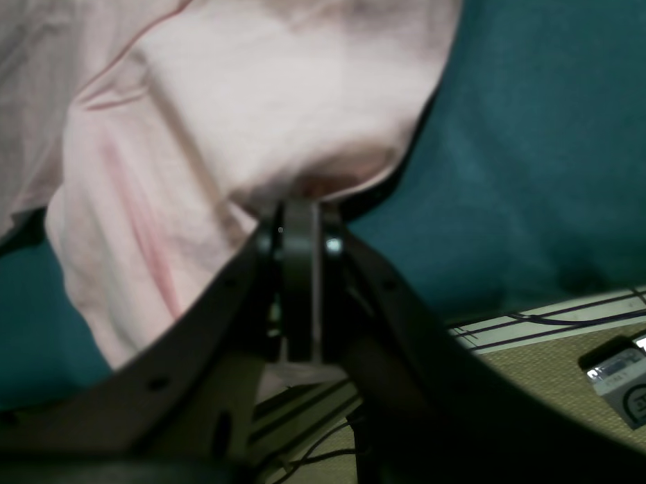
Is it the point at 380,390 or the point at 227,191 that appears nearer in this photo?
the point at 380,390

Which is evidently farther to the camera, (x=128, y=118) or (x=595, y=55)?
(x=128, y=118)

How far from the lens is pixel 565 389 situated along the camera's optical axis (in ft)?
2.201

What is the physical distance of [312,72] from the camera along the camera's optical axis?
4.59 inches

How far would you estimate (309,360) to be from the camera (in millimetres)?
92

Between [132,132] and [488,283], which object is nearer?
[488,283]

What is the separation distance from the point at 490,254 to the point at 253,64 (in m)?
0.095

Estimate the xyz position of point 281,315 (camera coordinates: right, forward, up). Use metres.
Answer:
(-0.010, 0.091, -0.018)

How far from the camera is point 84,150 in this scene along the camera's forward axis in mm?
150

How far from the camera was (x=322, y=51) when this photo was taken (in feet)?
0.381

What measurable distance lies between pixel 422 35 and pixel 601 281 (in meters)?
0.080

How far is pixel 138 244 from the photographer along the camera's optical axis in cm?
13.7

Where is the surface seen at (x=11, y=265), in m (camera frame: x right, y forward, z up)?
(-0.192, 0.226, -0.014)

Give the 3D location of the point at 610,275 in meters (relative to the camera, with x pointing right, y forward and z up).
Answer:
(0.070, 0.094, -0.008)

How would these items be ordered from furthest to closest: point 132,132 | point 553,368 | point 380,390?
point 553,368 → point 132,132 → point 380,390

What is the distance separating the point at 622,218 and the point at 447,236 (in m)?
0.039

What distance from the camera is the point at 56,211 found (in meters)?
0.154

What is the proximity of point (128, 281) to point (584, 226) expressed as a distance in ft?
0.457

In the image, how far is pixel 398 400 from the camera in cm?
6.3

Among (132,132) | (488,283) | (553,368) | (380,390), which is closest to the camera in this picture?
(380,390)

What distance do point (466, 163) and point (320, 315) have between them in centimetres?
5.8

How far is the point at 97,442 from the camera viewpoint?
0.157 feet
